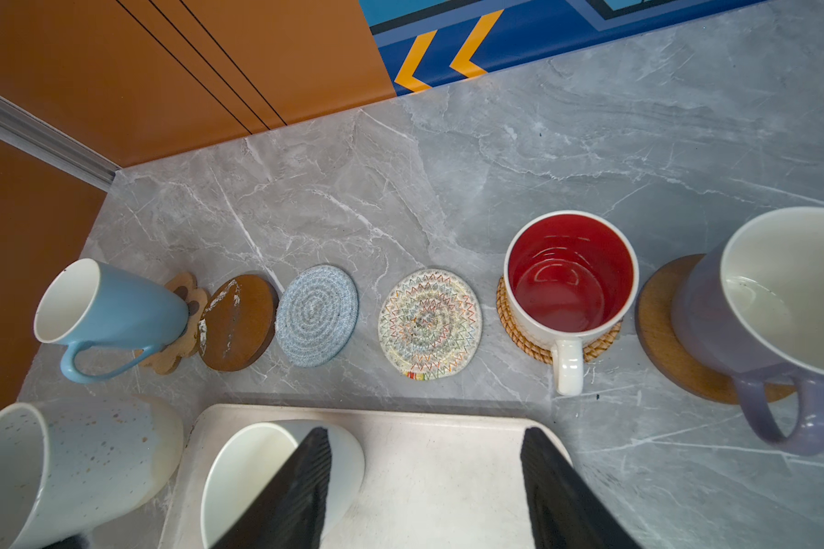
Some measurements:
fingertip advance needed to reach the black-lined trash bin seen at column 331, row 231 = Not in view.
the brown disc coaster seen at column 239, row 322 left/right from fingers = Left 22.3 centimeters.
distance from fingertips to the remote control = Not in this picture.
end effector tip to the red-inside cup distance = 22.9 centimeters.
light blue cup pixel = column 109, row 305
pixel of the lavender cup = column 773, row 295
